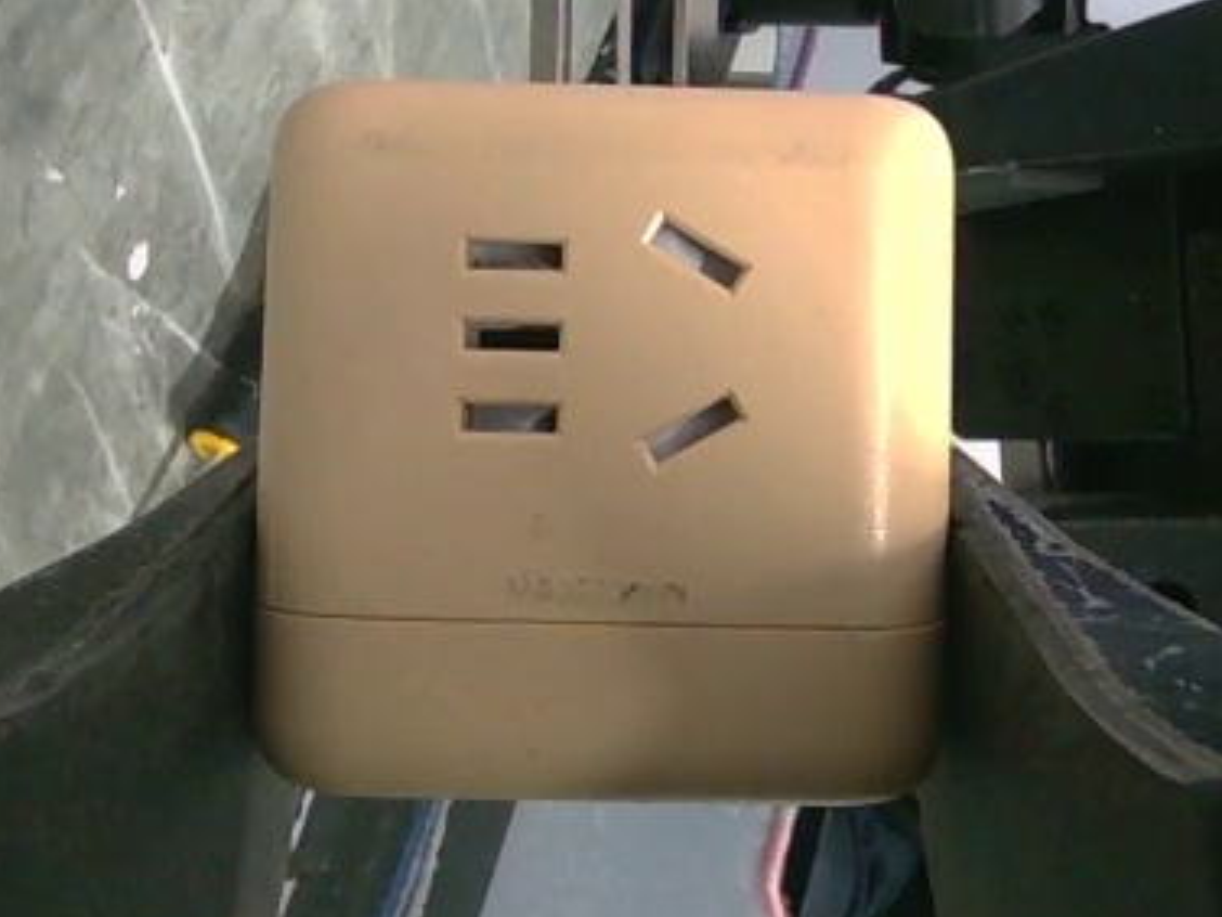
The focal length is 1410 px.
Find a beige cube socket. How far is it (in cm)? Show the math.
Location: (609, 313)
Endpoints: (596, 796), (610, 88)
Size in pixels = sqrt((610 - 596)^2 + (796 - 88)^2) = 708 px
Physical size ≈ 5.6 cm
Distance from the camera = focal length * physical size / size in pixels = 1410 * 5.6 / 708 = 11.2 cm
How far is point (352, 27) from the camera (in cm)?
35.1
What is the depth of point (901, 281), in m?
0.113
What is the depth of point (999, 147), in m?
0.190
